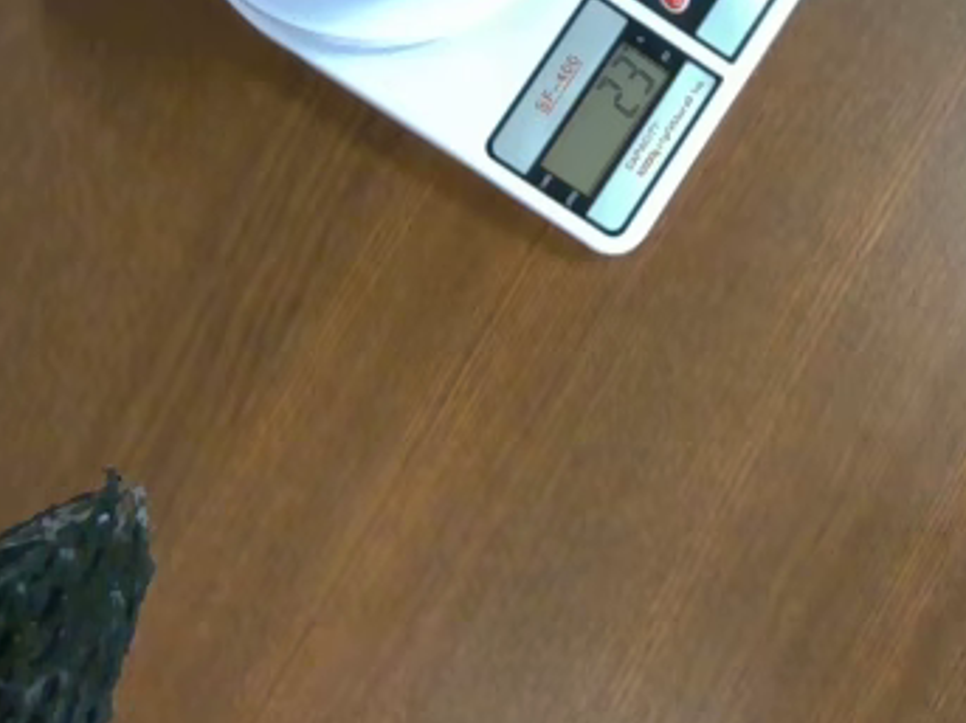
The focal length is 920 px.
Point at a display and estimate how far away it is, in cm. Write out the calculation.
Location: (621, 99)
Endpoints: (563, 181), (649, 56)
Size in the image = sqrt((649 - 563)**2 + (181 - 56)**2) = 152 px
Actual size ~ 5.3 cm
Depth = focal length * actual size / size in the image = 920 * 5.3 / 152 = 32.1 cm
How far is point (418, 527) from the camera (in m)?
0.319
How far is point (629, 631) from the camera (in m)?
0.314
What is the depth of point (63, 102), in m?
0.339
